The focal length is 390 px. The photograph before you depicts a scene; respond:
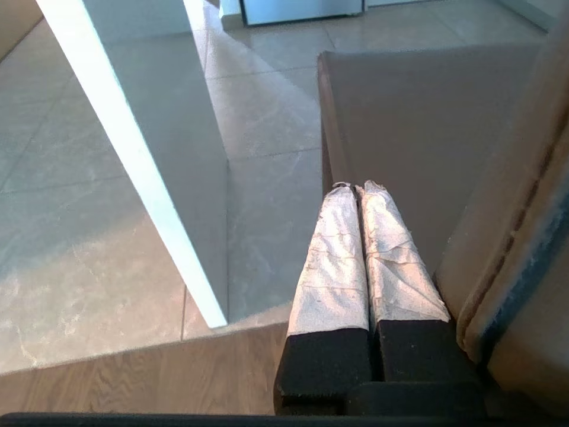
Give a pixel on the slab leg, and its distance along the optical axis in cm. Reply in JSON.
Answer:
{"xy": [149, 155], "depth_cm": 53.0}

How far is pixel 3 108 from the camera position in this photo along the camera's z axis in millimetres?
1713

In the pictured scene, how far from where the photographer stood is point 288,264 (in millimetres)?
979

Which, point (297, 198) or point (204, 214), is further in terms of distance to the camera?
point (297, 198)

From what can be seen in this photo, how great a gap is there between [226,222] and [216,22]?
1.487 metres

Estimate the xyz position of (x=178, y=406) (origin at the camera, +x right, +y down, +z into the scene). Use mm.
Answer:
(-199, 365, 742)

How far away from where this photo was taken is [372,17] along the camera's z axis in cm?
218.6

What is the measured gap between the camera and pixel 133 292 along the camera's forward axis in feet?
3.118

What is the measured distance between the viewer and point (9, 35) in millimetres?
2250

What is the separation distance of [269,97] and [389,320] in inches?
64.73

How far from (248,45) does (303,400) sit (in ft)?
7.094

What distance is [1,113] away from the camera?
1.678m

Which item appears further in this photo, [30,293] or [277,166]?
[277,166]

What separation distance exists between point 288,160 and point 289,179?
0.354 ft

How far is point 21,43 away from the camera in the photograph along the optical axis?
2.282 meters

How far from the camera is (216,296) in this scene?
31.33 inches

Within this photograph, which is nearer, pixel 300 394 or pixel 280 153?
pixel 300 394

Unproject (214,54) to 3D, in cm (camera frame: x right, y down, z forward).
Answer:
(-34.4, -79.9, 199.6)
